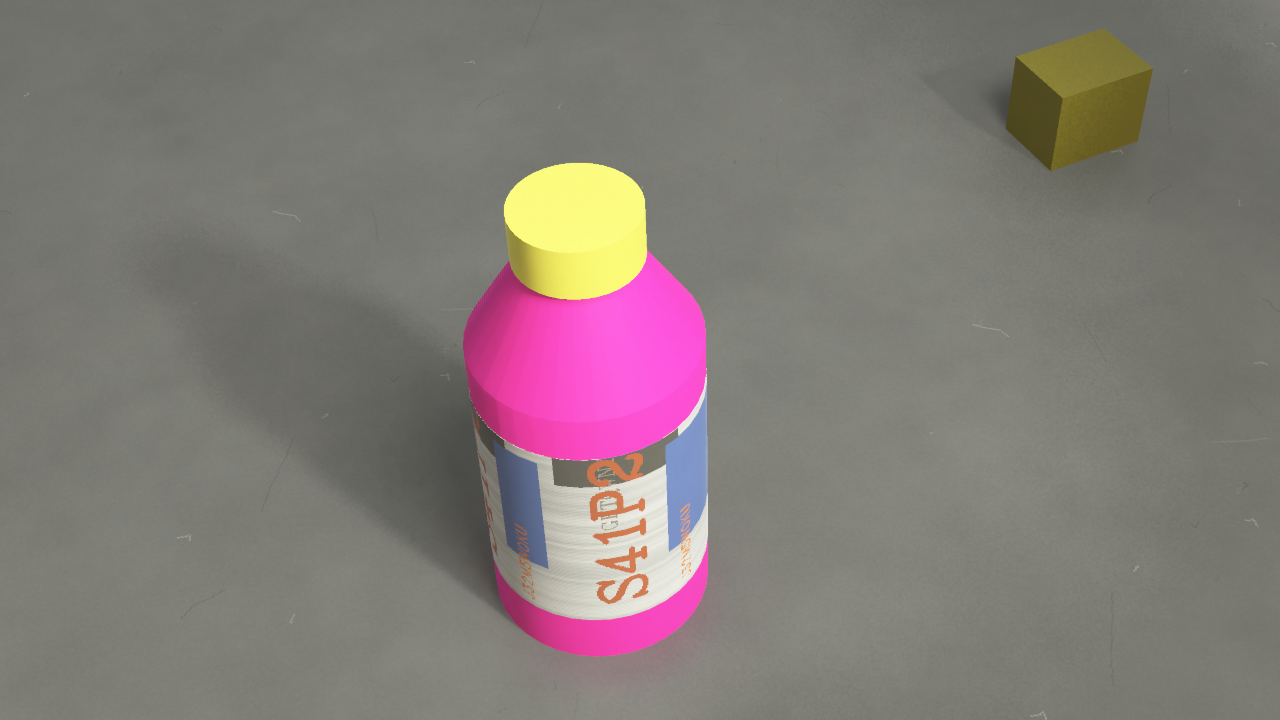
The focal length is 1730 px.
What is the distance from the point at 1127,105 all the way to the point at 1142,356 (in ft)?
0.33

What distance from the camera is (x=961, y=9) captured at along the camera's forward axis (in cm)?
63.3

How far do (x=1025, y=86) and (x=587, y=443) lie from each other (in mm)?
252

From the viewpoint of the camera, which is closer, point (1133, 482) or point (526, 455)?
point (526, 455)

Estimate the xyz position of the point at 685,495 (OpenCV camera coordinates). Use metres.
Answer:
(0.011, 0.032, 0.407)

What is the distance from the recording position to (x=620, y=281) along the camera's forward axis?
0.37m

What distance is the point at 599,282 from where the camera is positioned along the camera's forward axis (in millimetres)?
363

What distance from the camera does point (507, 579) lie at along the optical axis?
0.43 metres

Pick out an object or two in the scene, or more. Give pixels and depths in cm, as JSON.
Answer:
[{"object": "block", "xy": [1078, 98], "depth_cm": 54.7}]

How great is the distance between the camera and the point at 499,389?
14.89 inches

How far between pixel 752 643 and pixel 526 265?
126 millimetres

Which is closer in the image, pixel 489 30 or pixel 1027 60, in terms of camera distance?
pixel 1027 60

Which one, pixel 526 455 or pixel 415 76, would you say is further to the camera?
pixel 415 76

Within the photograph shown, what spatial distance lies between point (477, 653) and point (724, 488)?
0.08m

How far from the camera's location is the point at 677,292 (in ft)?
1.27

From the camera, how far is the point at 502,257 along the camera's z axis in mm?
543

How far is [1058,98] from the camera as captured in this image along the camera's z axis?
1.792ft

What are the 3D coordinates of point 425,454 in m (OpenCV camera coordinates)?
(-0.060, 0.026, 0.484)
